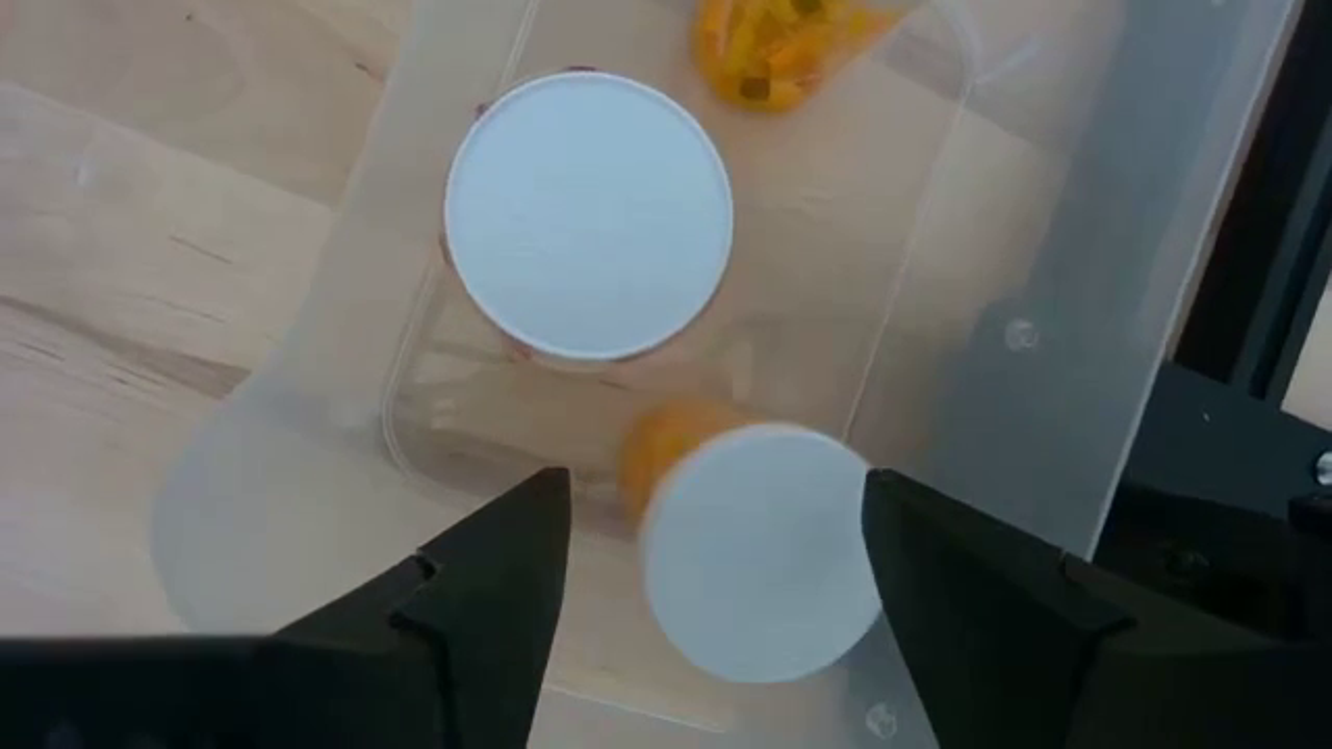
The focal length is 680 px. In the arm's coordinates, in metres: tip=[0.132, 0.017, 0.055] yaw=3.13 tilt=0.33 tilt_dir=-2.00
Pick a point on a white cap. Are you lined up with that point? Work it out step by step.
White cap: pixel (590, 188)
Spot straight below the gripper: (663, 435)
Offset right in the image ≈ -0.022 m
Offset up in the image ≈ 0.048 m
Image right, in the arm's axes = (cos(yaw), sin(yaw)) = (cos(3.13), sin(3.13)) = (-1.000, 0.012)
Image up, in the arm's axes = (-sin(yaw), cos(yaw)) = (-0.012, -1.000)
Move = offset right × image right + offset up × image up = -0.022 × (-1.000, 0.012) + 0.048 × (-0.012, -1.000) = (0.021, -0.048) m
New position = tip + move = (0.132, 0.017) + (0.021, -0.048) = (0.153, -0.031) m
Distance to move = √(0.021² + (-0.048)²) = 0.052 m
Lined up (within 0.02 m)? 0.052 ≥ 0.02, so no
